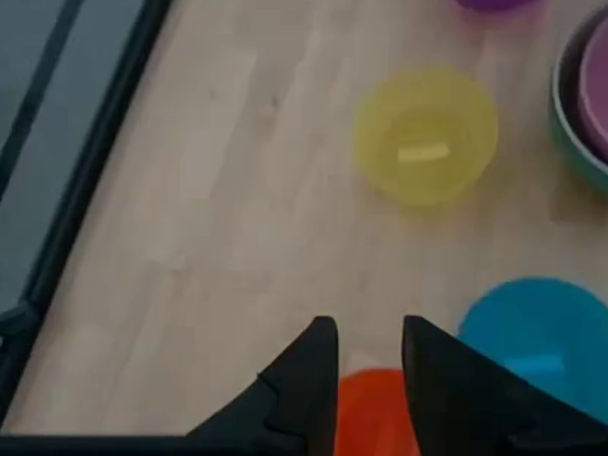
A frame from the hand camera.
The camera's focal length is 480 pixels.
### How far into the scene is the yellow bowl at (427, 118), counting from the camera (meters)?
I'd estimate 0.43 m.

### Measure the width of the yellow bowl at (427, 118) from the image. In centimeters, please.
I'd put it at 12 cm.

